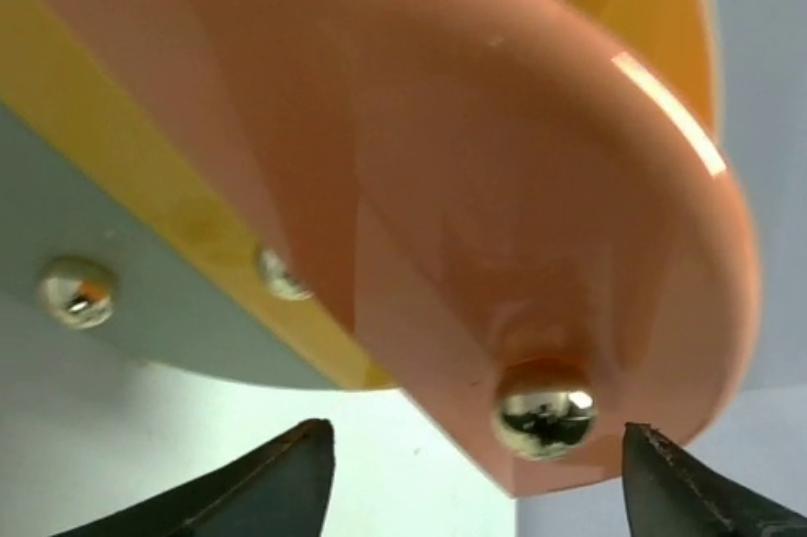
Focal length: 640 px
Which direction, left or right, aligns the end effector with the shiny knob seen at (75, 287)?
Left
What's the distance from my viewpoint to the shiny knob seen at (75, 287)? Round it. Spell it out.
Twenty centimetres
